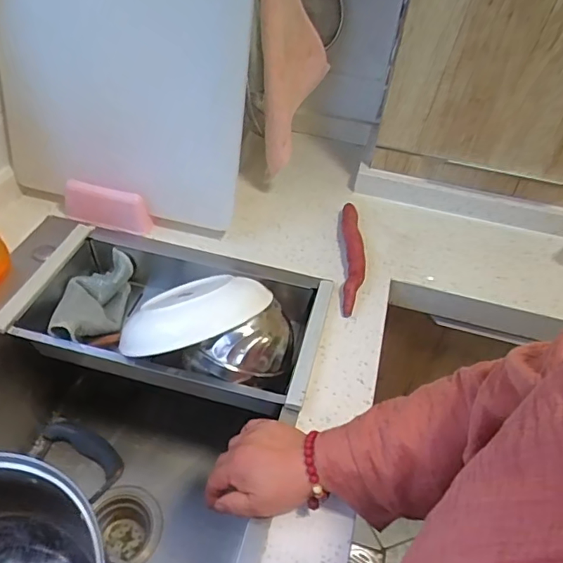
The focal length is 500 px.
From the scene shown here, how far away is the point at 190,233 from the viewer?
29.88 inches

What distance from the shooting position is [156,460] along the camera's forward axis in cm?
70.6

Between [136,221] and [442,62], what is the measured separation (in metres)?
0.502

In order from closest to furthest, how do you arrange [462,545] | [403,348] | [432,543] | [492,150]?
[462,545], [432,543], [492,150], [403,348]

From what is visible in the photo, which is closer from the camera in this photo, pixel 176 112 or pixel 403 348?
pixel 403 348

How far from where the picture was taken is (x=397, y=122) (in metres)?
0.807

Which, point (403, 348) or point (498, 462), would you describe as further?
point (403, 348)

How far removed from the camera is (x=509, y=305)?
0.710m

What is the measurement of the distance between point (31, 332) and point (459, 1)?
2.262 feet

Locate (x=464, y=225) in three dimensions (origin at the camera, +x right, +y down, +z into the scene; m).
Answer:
(0.303, -0.092, 0.841)

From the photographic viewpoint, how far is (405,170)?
857mm

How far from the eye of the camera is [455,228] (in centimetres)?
83.3

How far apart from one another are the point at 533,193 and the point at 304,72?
1.380ft

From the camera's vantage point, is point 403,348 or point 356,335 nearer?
point 356,335

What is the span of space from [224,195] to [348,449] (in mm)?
1009

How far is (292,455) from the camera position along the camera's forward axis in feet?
1.518

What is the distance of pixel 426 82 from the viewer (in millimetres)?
760

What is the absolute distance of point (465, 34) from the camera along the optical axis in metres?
0.706

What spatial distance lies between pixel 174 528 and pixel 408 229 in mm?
558

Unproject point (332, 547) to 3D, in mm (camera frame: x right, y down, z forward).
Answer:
(46, 240, 452)

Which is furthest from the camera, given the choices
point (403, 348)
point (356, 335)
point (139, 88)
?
point (139, 88)

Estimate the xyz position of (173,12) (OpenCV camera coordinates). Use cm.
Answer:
(-18.5, -46.3, 86.8)

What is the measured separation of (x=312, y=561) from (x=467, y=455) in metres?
0.176
